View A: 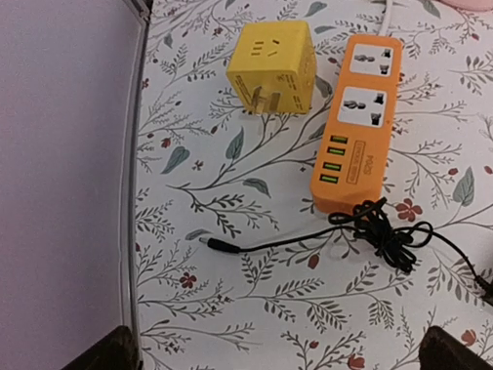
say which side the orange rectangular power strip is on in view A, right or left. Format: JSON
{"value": "right"}
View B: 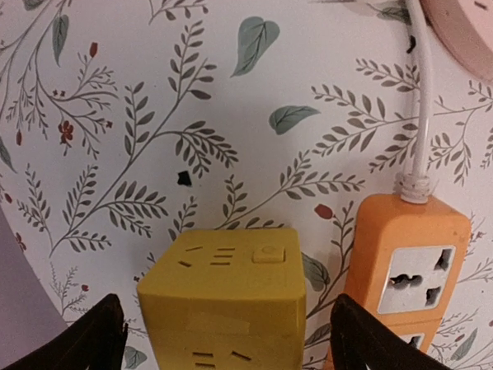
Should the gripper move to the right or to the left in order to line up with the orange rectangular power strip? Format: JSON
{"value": "right"}
